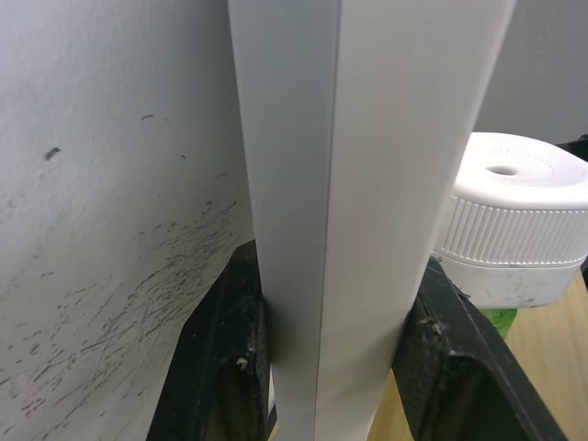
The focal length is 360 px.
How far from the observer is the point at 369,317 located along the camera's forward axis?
0.064 m

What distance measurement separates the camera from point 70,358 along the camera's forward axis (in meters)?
0.085

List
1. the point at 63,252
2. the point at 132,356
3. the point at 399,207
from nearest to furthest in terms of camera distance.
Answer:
the point at 399,207 → the point at 63,252 → the point at 132,356

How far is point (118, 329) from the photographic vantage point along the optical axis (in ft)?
0.309

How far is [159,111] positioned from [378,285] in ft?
0.190

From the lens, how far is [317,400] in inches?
3.08

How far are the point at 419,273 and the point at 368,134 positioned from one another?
0.026 m

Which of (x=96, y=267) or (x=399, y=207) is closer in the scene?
(x=399, y=207)

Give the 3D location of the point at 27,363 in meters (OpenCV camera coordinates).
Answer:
(-0.055, 0.031, 0.076)

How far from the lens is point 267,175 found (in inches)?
2.08

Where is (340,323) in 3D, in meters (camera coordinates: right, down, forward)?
(0.008, 0.019, 0.064)

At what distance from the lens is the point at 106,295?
3.42 inches

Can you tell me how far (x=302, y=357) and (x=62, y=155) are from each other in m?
0.059

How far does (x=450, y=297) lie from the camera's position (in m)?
0.066

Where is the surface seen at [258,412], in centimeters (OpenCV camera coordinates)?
(-0.6, 3.4, 6.2)

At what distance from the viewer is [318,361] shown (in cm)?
7.0

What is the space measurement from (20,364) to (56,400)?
18mm

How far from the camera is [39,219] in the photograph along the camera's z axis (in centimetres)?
6.7

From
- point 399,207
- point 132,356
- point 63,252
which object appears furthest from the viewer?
point 132,356

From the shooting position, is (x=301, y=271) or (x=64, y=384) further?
(x=64, y=384)

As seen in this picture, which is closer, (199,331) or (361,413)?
(199,331)

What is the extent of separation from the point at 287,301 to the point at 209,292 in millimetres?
15

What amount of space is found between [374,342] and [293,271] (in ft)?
0.075
